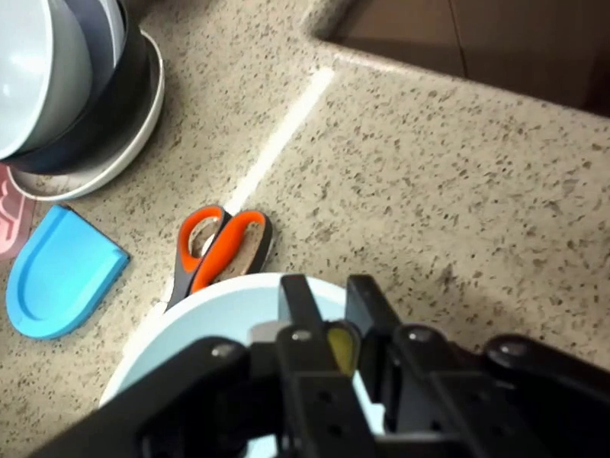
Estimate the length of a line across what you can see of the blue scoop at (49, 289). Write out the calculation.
Actual size ≈ 10.4 cm
Opposite edges: (19, 331), (95, 228)
Apparent size = √((95 − 19)² + (331 − 228)²) = 128 px
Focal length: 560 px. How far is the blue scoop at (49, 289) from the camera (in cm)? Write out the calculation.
Depth = focal length × actual size ÷ apparent size = 560 × 10.4 ÷ 128 = 45.5 cm
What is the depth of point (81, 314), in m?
0.43
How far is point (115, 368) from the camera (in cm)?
40.8
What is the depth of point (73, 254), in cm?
46.8
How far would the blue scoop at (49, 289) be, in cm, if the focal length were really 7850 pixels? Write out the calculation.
Depth = focal length × actual size ÷ apparent size = 7850 × 10.4 ÷ 128 = 637.8 cm
